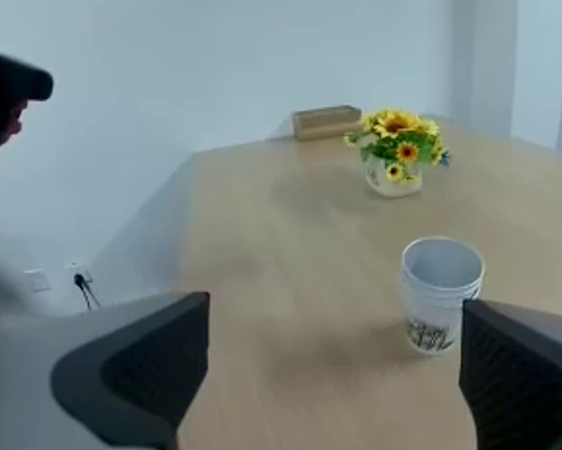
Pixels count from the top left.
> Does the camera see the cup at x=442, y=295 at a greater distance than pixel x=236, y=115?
no
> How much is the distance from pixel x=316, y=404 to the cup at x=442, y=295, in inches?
Roughly 6 in in a straight line.
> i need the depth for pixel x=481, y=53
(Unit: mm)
Pixel x=481, y=53 sits about 986 mm away.
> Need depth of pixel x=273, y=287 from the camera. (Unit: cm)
I'd estimate 41 cm.
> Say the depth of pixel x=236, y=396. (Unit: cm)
About 29 cm.
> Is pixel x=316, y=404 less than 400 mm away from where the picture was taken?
yes
